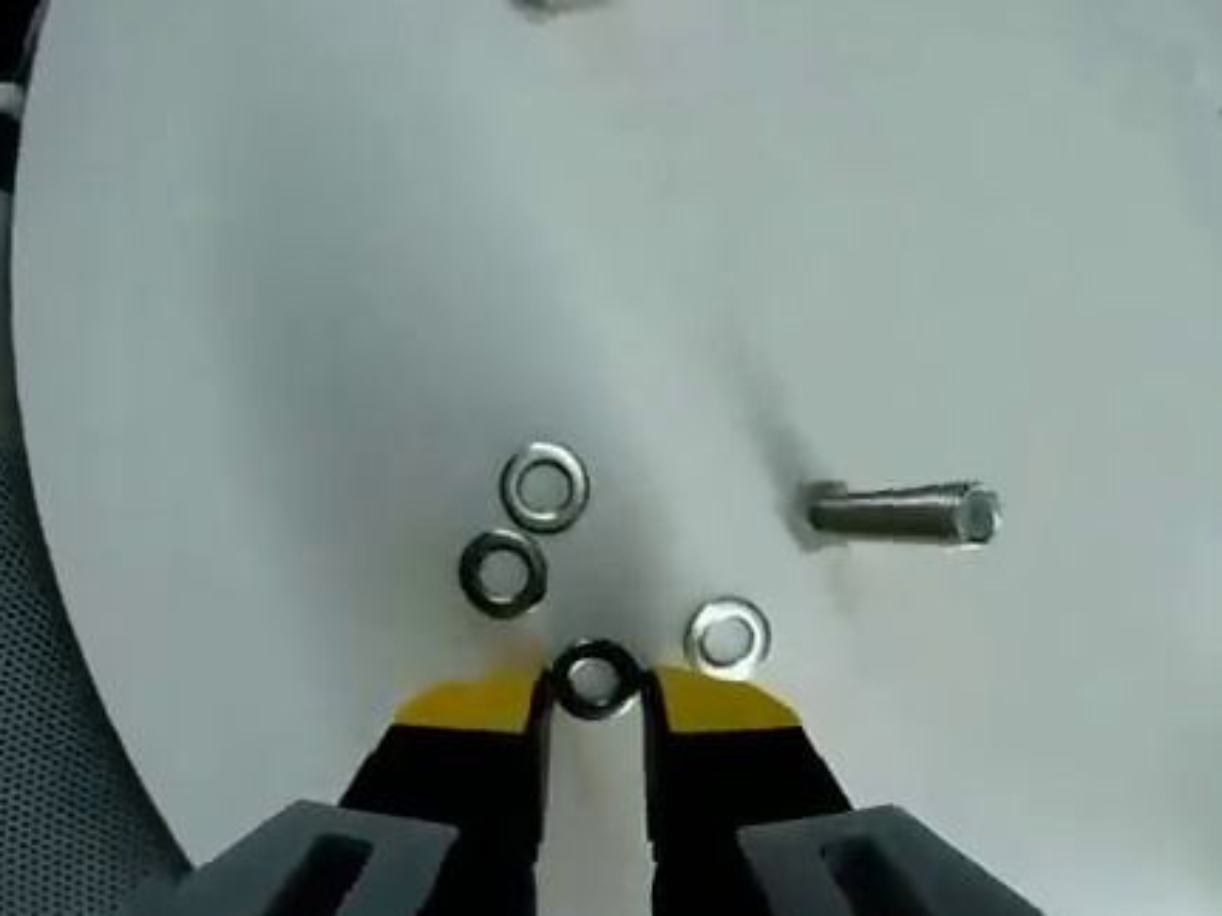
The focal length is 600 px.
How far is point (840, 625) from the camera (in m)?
0.12
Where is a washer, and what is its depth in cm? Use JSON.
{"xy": [540, 458], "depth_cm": 12.6}
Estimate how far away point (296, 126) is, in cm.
14.4
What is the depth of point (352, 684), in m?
0.12
